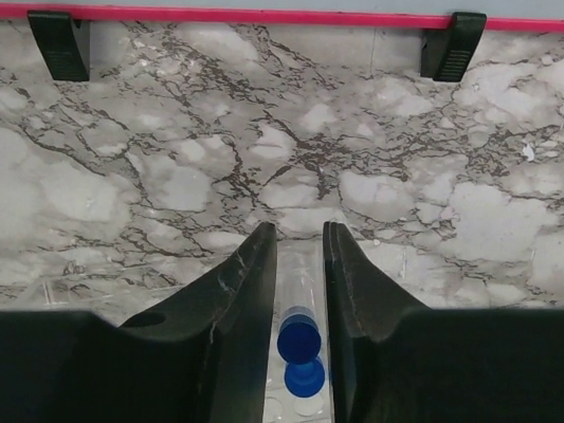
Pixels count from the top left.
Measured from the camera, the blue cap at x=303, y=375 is 14 centimetres away.
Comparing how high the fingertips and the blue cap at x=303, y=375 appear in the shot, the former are higher.
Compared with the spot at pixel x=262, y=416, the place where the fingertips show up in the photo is higher.
